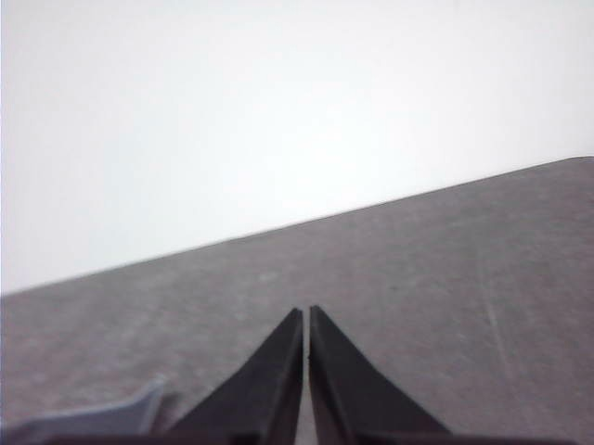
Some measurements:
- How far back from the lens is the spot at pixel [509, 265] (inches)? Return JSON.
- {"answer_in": 18.0}
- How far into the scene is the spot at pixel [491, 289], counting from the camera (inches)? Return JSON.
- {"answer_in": 16.8}
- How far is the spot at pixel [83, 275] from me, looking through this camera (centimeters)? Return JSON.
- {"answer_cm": 81.8}
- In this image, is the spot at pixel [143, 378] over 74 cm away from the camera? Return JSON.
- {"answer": false}
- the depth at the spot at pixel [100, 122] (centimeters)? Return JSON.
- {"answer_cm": 70.7}
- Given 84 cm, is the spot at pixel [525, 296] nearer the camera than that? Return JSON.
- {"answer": true}
